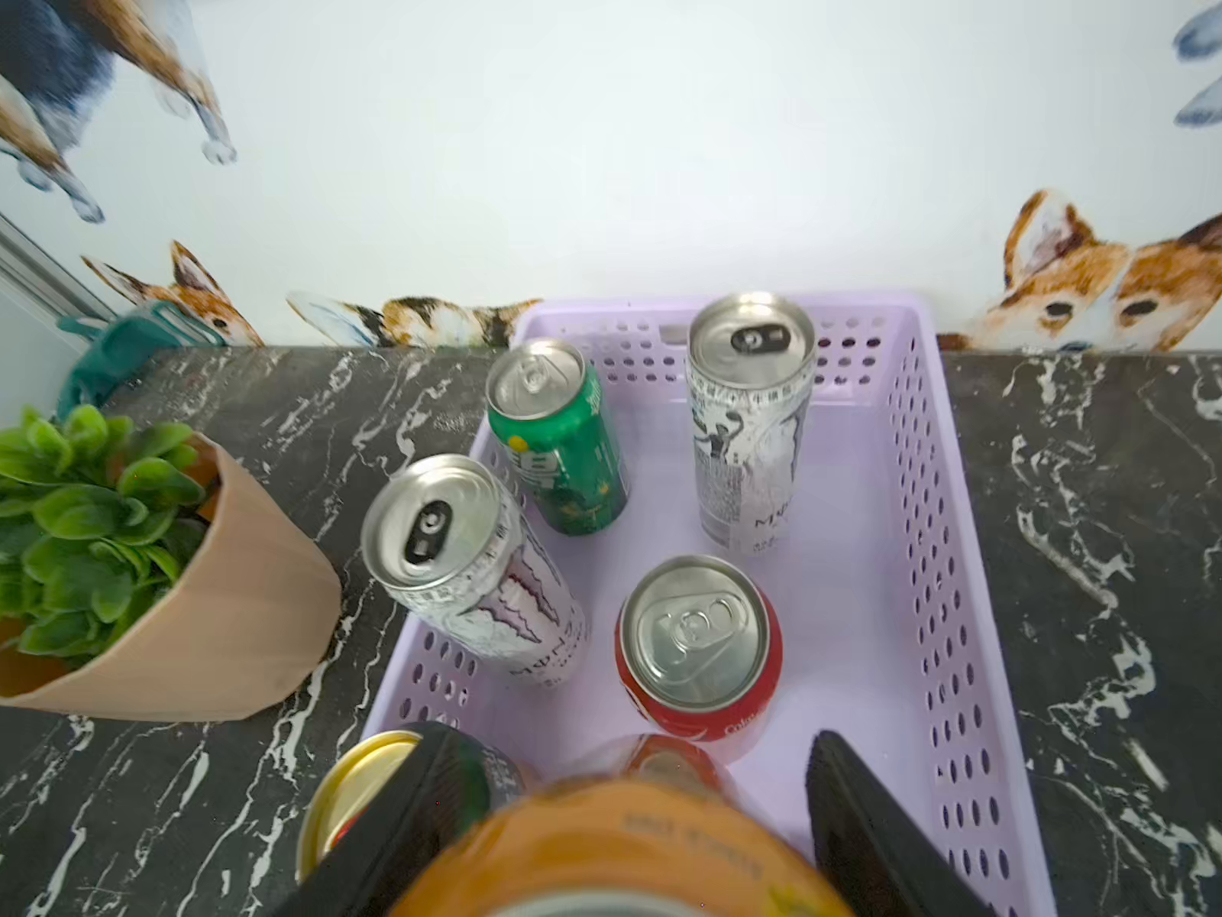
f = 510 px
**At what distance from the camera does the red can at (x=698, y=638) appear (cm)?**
19 cm

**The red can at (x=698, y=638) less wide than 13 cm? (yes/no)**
Yes

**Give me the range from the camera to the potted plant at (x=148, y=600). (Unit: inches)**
10 in

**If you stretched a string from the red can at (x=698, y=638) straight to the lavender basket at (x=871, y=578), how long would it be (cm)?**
16 cm

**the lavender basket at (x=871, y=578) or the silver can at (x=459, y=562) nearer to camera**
The silver can

